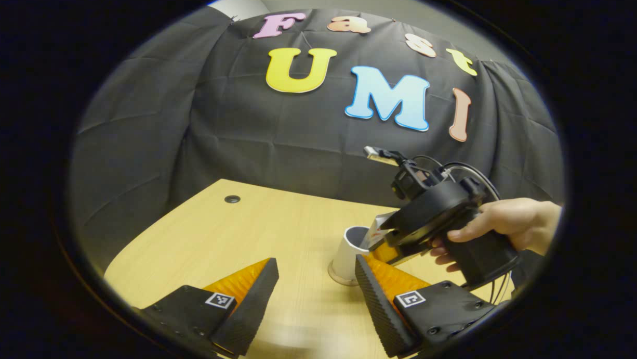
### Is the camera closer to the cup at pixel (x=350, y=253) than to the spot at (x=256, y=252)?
yes

